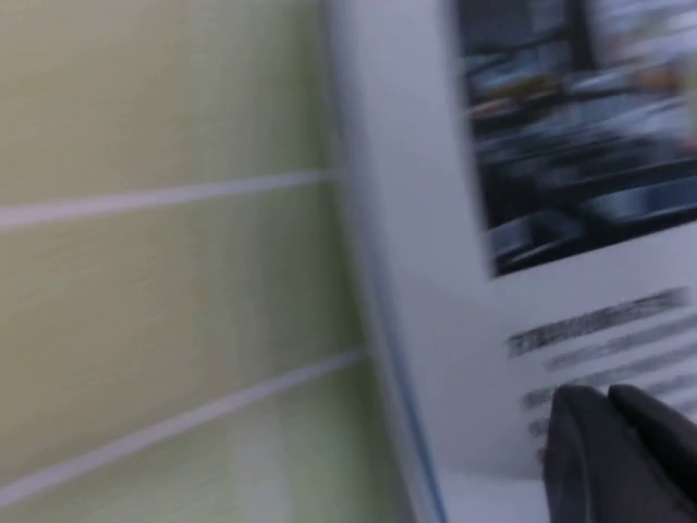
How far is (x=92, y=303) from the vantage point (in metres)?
0.140

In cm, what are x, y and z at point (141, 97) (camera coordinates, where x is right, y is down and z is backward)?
(-4.8, -4.1, -15.8)

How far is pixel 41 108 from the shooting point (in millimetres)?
142

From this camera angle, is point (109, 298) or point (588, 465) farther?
point (109, 298)

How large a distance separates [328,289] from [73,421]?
2.91 inches

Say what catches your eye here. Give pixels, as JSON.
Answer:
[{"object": "printed page", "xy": [522, 162]}]

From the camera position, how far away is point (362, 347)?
0.183 meters

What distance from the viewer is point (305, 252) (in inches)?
7.06

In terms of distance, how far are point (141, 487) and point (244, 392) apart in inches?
1.24

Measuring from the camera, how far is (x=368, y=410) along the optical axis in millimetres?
179

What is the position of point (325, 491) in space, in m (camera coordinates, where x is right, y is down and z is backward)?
(-0.005, 0.055, -0.165)

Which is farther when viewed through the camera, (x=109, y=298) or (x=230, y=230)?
(x=230, y=230)

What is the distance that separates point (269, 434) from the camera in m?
0.160

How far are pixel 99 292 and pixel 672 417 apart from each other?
111 mm

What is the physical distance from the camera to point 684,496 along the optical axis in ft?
0.258

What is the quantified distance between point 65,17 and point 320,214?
0.078 m

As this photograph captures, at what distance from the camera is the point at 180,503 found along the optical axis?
0.464 feet
